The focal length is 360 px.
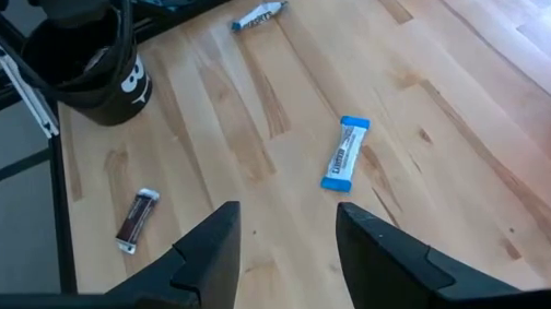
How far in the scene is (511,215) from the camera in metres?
0.360

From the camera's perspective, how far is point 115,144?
50.2 cm

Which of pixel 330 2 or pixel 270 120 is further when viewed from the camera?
pixel 330 2

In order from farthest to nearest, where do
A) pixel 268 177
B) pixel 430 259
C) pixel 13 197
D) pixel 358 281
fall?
pixel 13 197, pixel 268 177, pixel 358 281, pixel 430 259

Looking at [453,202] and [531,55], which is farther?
[531,55]

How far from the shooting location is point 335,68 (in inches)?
19.25

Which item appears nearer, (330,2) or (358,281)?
(358,281)

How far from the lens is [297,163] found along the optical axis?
433mm

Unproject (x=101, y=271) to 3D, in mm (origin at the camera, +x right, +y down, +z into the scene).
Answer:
(-209, 140, 415)

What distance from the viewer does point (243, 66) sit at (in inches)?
20.63

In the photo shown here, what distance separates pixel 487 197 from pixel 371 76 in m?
0.199

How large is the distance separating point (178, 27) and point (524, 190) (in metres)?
0.534

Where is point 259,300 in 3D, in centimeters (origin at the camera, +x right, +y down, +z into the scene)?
(-1.7, 15.3, 36.6)

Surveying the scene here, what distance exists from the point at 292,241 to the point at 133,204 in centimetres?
20.6

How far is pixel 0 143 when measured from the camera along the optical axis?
1779 mm

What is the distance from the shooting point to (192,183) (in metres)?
0.447

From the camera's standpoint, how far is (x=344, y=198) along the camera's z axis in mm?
402

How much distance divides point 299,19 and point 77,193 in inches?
16.06

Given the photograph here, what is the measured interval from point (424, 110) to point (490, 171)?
0.100 m

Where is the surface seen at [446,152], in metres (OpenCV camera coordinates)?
(0.191, -0.002, 0.404)

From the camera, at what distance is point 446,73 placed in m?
0.451

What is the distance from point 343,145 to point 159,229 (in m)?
0.243

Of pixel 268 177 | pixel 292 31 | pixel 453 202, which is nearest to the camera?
pixel 453 202
